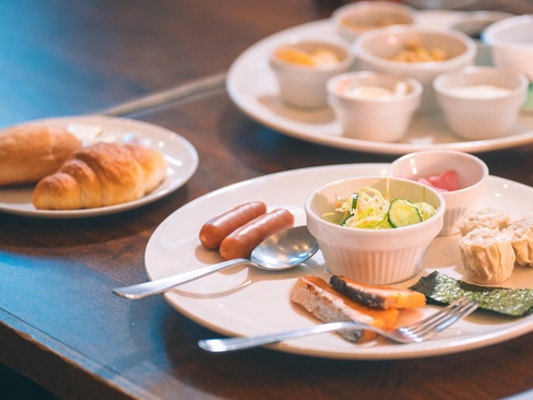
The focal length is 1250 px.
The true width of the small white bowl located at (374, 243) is 7.5 cm.
